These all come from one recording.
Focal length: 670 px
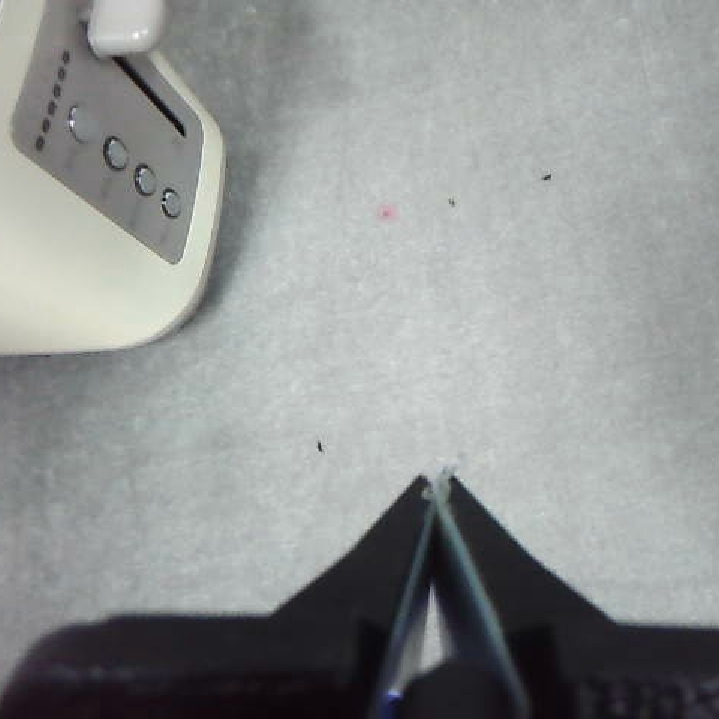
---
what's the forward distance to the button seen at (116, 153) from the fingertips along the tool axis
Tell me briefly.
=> 18.2 centimeters along the approach axis.
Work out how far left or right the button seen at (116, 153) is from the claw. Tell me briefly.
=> 13.9 centimeters to the left, more or less.
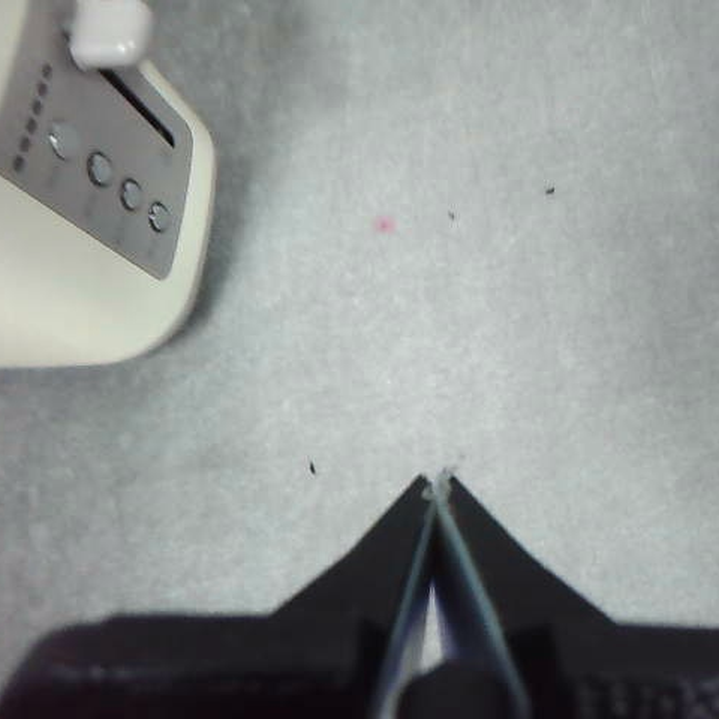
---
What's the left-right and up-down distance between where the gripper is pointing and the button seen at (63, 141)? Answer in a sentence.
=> The offset is 14.2 centimeters to the left and 5.6 centimeters up.
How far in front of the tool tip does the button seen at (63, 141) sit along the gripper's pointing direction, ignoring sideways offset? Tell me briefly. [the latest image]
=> Roughly 14.8 centimeters.
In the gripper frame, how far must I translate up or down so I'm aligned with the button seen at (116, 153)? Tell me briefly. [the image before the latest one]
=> 4.9 centimeters up in the tool frame.
